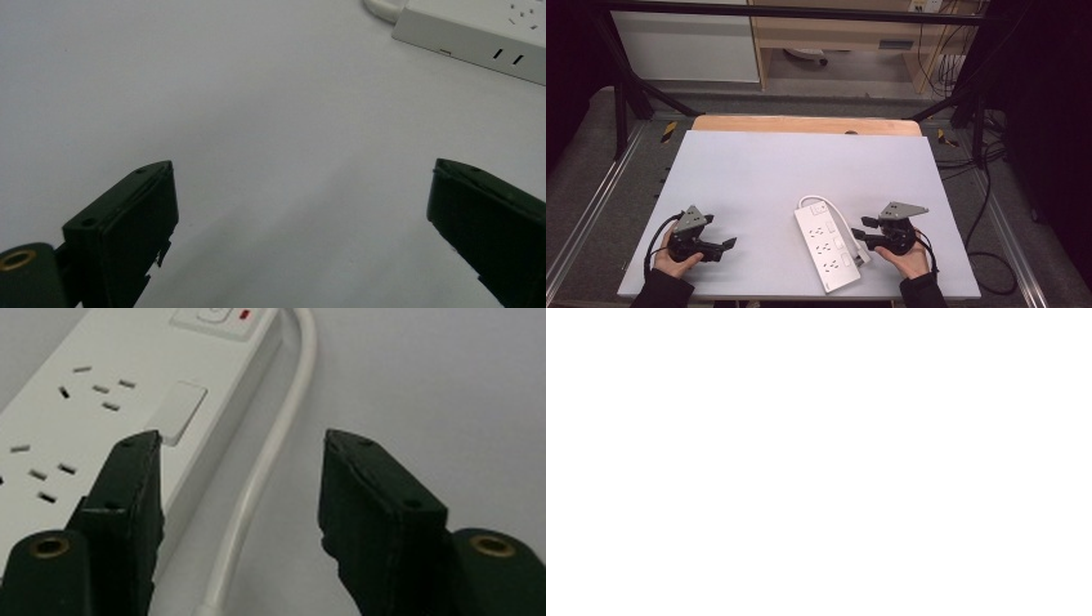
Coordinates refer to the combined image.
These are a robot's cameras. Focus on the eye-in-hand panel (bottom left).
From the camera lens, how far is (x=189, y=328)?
0.200 m

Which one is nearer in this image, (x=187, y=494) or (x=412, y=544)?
(x=412, y=544)

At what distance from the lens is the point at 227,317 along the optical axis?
202 mm

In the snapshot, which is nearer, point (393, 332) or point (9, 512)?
point (9, 512)

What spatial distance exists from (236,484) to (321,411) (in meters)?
0.051

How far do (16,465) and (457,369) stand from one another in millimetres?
191

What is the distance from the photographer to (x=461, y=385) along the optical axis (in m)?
0.214

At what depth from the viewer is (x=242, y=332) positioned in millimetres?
195

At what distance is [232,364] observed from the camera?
0.619 feet

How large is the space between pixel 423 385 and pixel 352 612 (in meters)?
0.106

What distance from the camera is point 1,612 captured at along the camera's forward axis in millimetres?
54

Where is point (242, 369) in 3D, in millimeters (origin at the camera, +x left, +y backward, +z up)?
(13, -188, 38)

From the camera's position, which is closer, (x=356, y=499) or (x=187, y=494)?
(x=356, y=499)

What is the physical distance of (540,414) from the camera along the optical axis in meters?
0.206

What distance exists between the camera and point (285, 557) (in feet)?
0.562

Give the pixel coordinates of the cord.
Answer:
(254,490)

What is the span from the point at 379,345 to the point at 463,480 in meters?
0.076

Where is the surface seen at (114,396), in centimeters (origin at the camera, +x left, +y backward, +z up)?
(6.4, -17.9, 2.6)
